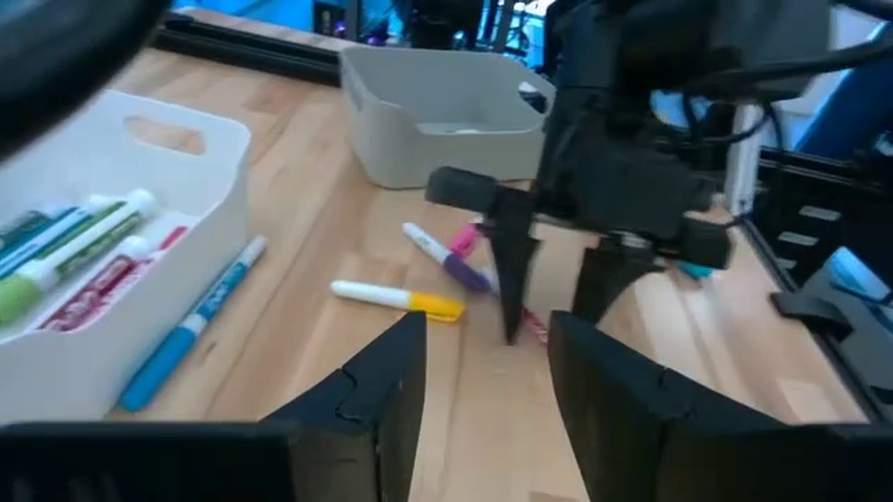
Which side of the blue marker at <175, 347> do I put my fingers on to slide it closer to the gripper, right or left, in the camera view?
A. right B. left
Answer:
B
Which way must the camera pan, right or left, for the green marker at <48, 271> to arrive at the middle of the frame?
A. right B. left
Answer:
B
